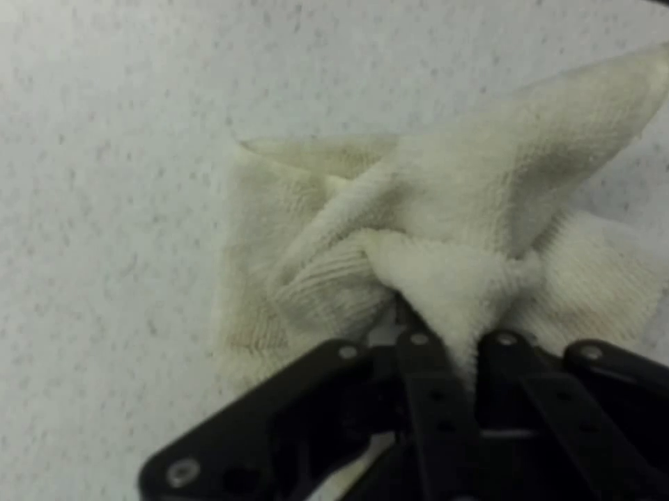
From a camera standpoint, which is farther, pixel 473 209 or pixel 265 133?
pixel 265 133

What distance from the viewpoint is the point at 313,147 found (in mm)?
156

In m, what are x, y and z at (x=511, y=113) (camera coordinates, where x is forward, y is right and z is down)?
(0.134, 0.047, -0.036)

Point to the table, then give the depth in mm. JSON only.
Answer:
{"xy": [41, 243], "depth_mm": 175}

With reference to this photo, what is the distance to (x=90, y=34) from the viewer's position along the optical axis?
170 millimetres

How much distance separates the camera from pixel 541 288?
0.473ft

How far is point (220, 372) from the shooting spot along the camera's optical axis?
17.9 centimetres

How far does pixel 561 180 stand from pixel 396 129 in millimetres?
61

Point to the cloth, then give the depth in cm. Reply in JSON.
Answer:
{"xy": [444, 188], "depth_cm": 13.7}

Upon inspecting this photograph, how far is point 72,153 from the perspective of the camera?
173 millimetres

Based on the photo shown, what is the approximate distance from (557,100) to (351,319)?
82 millimetres

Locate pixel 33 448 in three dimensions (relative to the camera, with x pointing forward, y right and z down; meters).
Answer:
(0.180, -0.106, 0.070)

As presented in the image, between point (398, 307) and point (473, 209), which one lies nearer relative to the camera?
point (473, 209)

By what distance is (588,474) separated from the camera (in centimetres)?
7.6

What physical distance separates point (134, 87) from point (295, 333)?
9.9 centimetres

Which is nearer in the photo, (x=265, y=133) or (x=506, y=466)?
(x=506, y=466)

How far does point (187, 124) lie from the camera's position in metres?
0.174

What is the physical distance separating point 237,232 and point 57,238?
6.7 cm

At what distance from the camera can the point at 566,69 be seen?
0.179 metres
